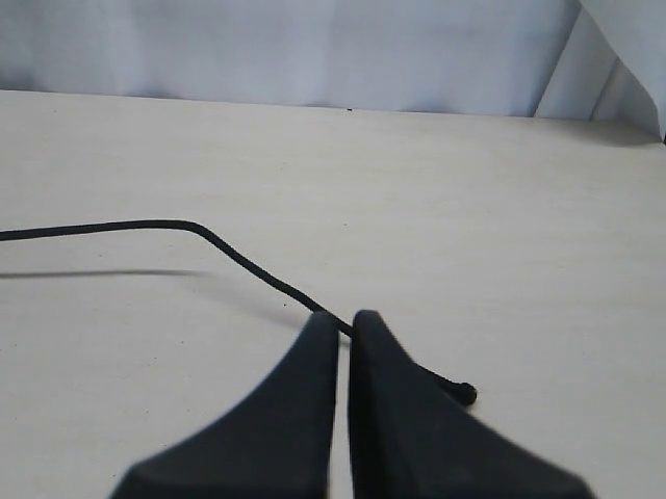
Query: For this image, determine the depth of the point at <24, 460>. Round it. Reply in plain English.
Result: In camera coordinates, the point at <24, 460> has a depth of 11 inches.
Query: is the point at <625, 50> closer than 40 inches to the camera
Return a boolean.
Result: True
Query: Depth to the point at <329, 107>, please. Round it. Reply in plain English.
Result: The range from the camera to the point at <329, 107> is 28 inches.
Query: depth check: the point at <428, 451> beyond the point at <310, 130>? Return a boolean.
Result: False
